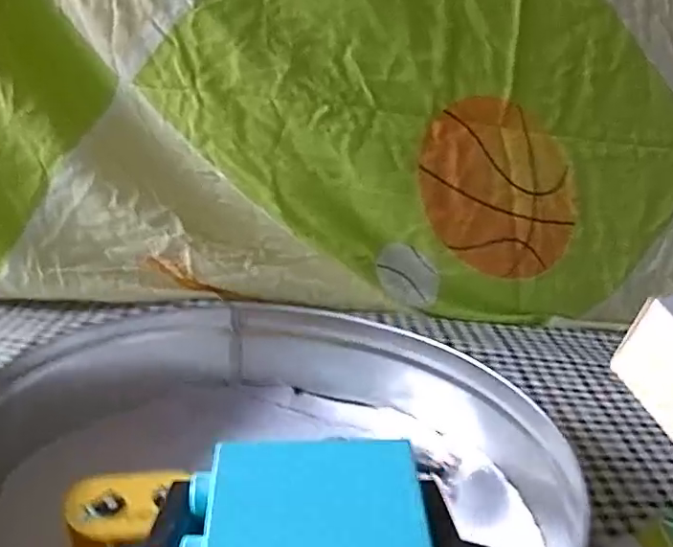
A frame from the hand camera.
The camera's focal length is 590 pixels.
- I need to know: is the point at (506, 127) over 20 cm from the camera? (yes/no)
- Yes
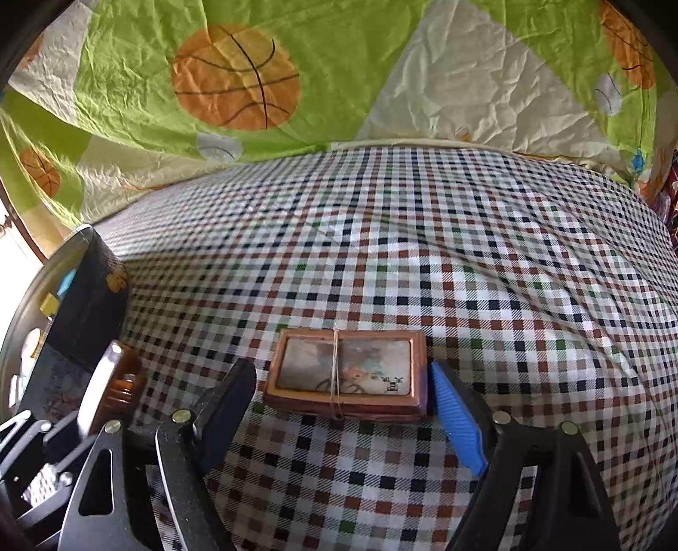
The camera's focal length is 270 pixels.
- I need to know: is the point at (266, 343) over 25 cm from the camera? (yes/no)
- No
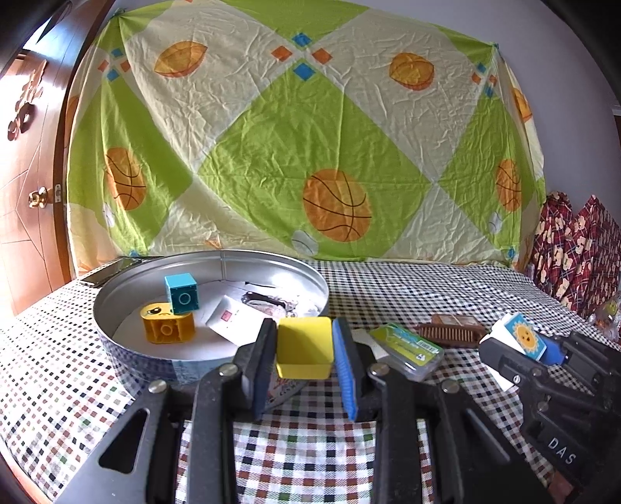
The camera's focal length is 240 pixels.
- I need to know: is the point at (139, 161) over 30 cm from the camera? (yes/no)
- Yes
